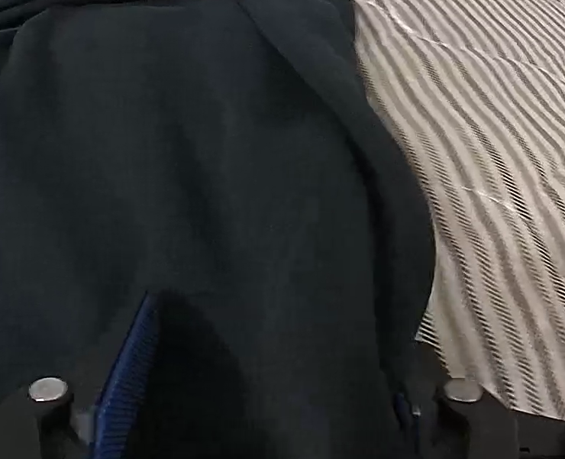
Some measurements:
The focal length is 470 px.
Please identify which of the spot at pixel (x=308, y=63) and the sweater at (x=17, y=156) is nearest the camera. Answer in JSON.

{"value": "sweater at (x=17, y=156)"}

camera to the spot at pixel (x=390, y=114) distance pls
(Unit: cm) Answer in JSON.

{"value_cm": 18.9}

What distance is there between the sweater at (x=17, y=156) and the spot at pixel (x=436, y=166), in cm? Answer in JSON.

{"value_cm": 15.1}

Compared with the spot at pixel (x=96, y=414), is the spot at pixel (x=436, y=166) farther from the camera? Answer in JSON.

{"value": true}

